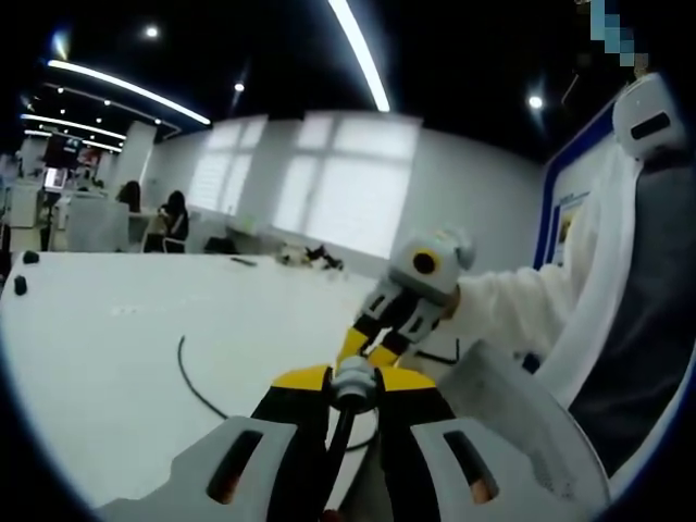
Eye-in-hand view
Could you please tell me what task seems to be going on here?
Two hand-held grippers seem to be working together on a small grey fitting with a black cable.
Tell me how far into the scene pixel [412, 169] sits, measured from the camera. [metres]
From where the picture was taken, pixel [412, 169] is about 2.2m away.
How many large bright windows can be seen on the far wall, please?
Two windows
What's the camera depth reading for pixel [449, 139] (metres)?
Pixel [449, 139] is at a depth of 2.0m.
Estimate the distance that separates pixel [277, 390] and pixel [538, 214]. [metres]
The distance separating pixel [277, 390] and pixel [538, 214] is roughly 2.7m.
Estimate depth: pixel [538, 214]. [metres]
Measured from the camera, pixel [538, 214] is 1.8m away.
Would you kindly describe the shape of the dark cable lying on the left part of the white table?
A long, thin curve
